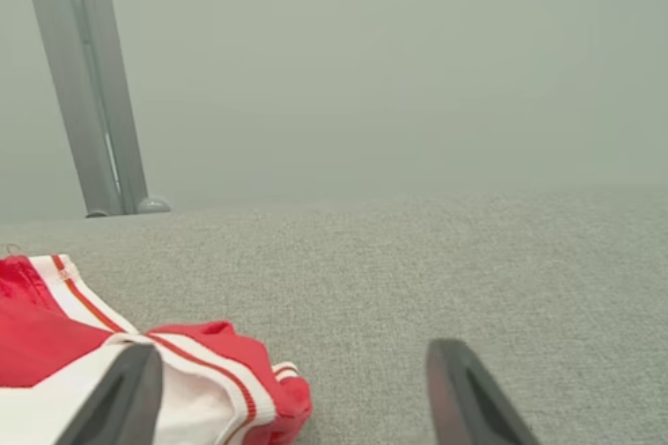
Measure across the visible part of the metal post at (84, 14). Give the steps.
True size ≈ 7.4 cm
Endpoints: (38, 24), (112, 9)
Apparent size = √((112 - 38)² + (24 - 9)²) = 76 px
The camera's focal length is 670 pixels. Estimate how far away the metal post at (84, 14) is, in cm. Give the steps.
Depth = focal length · true size / apparent size = 670 · 7.4 / 76 = 65.2 cm
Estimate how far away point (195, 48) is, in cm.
67.7
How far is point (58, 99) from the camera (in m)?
0.69
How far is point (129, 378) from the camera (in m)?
0.10
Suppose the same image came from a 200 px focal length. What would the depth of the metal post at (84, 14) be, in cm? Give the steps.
Depth = focal length · true size / apparent size = 200 · 7.4 / 76 = 19.5 cm
